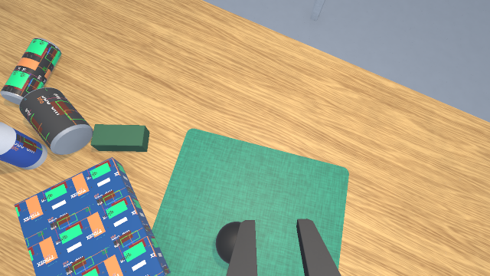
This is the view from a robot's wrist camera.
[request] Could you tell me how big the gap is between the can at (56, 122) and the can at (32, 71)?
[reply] Around 2.2 centimetres
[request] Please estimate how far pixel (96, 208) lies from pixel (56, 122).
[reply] Around 16.3 centimetres
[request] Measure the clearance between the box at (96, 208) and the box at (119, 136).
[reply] Around 2.6 centimetres
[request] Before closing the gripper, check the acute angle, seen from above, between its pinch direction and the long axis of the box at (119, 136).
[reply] Around 1 deg
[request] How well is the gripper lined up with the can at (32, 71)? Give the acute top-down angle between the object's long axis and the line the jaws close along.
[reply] Around 77 deg
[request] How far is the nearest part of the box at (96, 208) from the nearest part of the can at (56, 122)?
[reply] Around 5.8 centimetres
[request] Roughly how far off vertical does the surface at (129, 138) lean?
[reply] Around 90 deg
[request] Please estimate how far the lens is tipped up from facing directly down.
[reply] Around 21 deg
